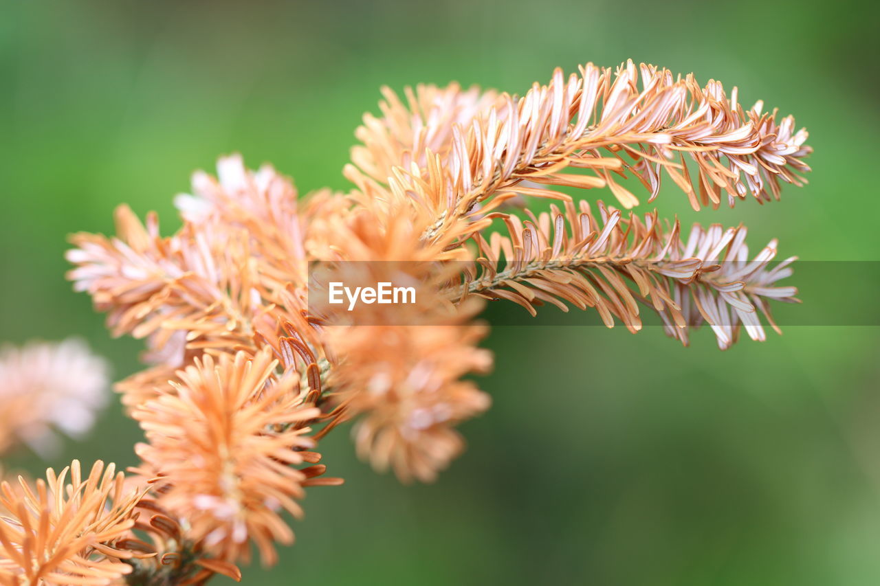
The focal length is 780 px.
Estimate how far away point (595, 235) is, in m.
0.19
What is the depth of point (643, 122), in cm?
18.1
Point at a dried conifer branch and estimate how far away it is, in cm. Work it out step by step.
Location: (597, 145)
Endpoints: (346, 170), (804, 131)
Size in the image = sqrt((804 - 346)^2 + (170 - 131)^2) = 460 px
Actual size: about 10.9 cm
Depth = focal length * actual size / size in the image = 780 * 10.9 / 460 = 18.5 cm
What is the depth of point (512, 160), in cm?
18.2
